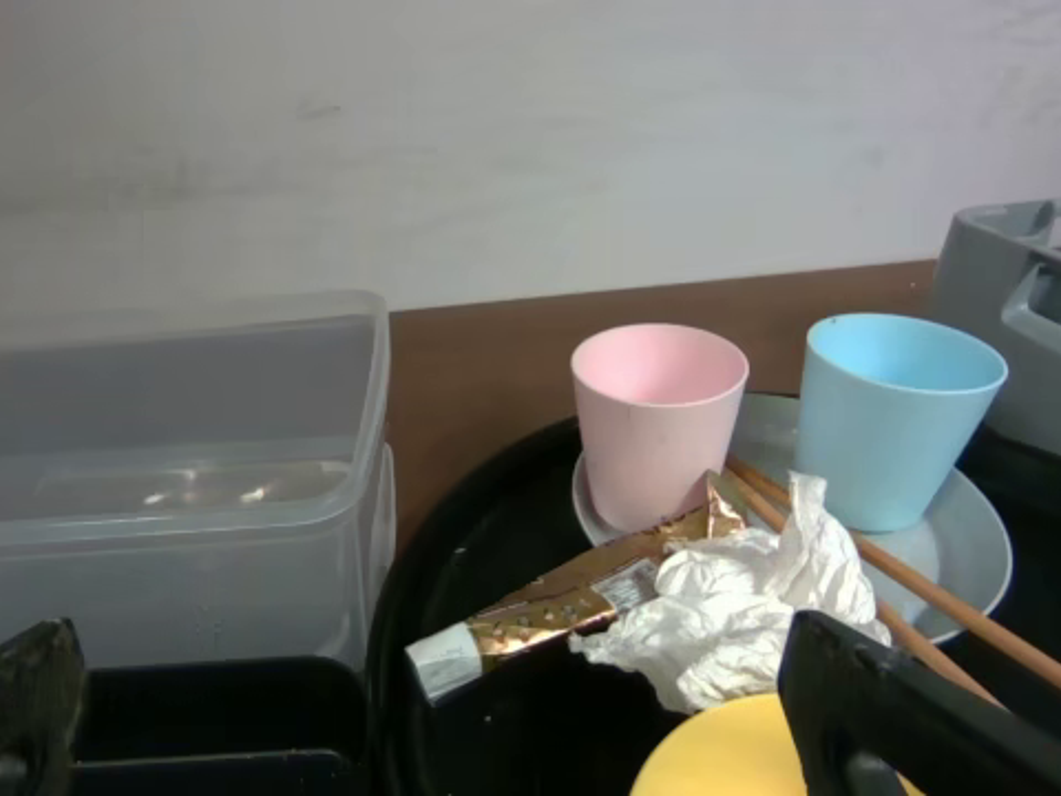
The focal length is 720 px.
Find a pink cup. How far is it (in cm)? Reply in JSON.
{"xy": [657, 416], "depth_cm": 30.1}
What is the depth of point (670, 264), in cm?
62.8
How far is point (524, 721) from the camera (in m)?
0.273
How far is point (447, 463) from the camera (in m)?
0.429
